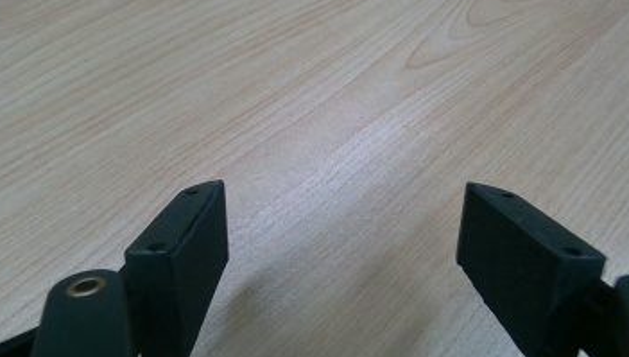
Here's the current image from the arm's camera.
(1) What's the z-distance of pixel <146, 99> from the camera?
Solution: 0.152 metres
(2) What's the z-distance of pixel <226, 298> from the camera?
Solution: 0.111 metres
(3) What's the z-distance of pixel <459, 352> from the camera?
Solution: 0.106 metres
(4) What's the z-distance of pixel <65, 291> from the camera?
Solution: 0.062 metres
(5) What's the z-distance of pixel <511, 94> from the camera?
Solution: 0.162 metres
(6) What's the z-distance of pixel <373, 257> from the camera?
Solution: 0.120 metres
